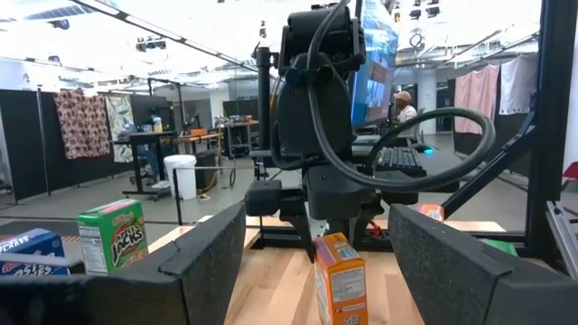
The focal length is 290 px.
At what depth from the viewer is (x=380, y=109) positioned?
4.054ft

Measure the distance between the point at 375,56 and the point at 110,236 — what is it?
3.121ft

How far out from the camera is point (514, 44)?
13.500ft

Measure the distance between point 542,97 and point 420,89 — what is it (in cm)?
464.7

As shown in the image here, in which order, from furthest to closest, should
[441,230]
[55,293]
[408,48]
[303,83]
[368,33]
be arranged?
[408,48] → [368,33] → [303,83] → [441,230] → [55,293]

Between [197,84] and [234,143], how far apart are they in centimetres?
120.9

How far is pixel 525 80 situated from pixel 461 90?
3.306ft

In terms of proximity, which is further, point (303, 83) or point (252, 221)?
point (252, 221)

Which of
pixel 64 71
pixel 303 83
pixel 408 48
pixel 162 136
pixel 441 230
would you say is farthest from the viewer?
pixel 64 71

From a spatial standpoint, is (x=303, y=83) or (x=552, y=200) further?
(x=552, y=200)

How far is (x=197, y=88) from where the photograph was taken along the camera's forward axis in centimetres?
518.4

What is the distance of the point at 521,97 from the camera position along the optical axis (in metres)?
3.500

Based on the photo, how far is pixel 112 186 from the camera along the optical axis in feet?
16.185

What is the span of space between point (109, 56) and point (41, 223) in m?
3.126

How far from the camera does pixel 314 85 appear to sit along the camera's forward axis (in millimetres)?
232

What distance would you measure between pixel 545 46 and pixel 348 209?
1.551 ft

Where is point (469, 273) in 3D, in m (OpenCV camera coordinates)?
(0.040, 0.024, 0.065)

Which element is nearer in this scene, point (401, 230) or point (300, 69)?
point (401, 230)

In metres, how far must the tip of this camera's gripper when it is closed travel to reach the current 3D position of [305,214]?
0.217

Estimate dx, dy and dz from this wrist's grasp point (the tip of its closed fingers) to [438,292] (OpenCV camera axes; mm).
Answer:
(29, 15, -33)

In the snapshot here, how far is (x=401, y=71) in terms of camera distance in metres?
4.681

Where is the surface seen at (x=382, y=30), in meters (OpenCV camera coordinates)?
(0.330, -0.489, 1.054)

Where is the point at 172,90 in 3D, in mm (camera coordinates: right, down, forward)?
(-2138, -1331, 5218)

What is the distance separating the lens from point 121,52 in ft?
16.608

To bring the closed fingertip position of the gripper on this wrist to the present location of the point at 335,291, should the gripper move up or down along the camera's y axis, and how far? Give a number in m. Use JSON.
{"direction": "down", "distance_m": 0.116}

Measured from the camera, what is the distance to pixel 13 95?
4.124m

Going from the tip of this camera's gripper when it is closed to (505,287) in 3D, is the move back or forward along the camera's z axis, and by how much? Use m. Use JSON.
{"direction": "back", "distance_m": 0.054}
